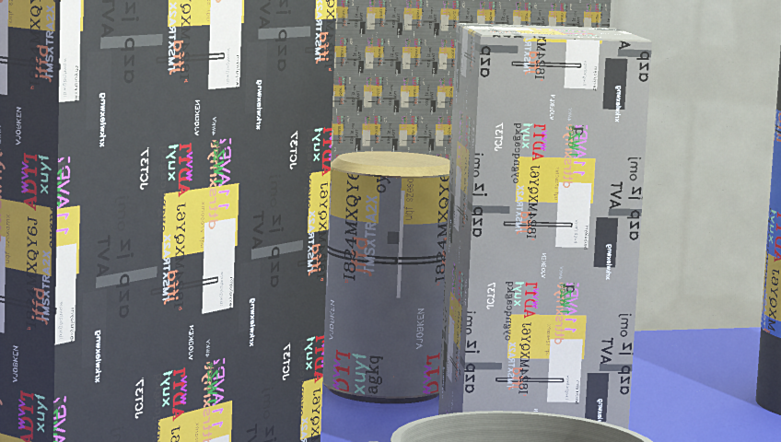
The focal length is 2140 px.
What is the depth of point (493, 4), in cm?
411.9
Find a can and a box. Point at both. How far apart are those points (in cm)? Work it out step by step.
Can: at (385, 276), depth ~ 107.4 cm
Box: at (544, 220), depth ~ 95.2 cm
Offset in the image plane ~ 7.7 cm
Depth offset = 107.4 - 95.2 = 12.2 cm
Total distance = sqrt(offset in the image plane**2 + depth offset**2) = sqrt(7.7**2 + 12.2**2) = 14.4 cm
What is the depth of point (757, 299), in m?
4.189
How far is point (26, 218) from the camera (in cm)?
84.6
